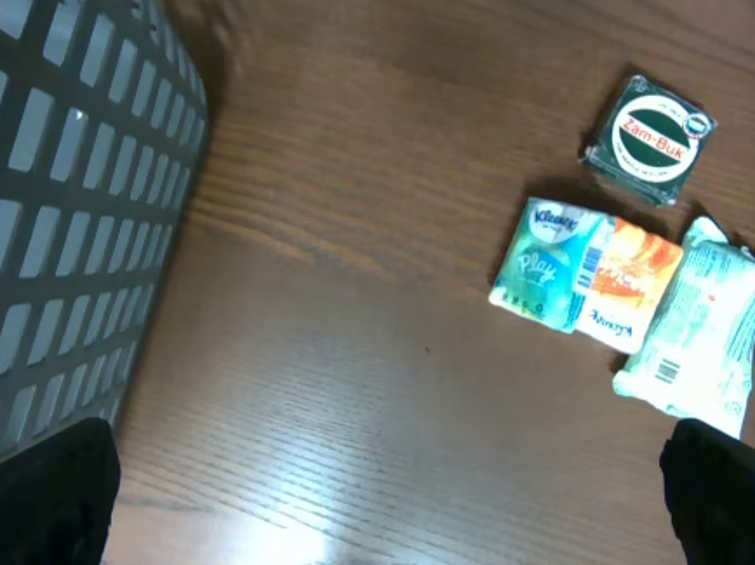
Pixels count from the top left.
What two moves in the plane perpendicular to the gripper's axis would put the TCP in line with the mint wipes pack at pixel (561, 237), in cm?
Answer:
Right by 10.6cm, down by 7.0cm.
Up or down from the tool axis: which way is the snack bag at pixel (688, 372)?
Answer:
Down.
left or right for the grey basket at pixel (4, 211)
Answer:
Left.
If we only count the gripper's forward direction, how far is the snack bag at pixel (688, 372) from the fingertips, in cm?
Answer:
21.0cm.
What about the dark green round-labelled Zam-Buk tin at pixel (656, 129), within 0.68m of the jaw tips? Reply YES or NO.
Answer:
YES.
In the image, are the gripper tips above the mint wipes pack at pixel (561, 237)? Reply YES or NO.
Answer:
NO.
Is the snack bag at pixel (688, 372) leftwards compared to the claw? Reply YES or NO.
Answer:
NO.
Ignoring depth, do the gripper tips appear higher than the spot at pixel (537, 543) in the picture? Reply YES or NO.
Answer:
YES.
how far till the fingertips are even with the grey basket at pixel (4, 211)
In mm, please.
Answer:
96mm.
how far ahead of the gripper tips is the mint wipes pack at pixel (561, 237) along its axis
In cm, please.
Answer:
24.1cm.
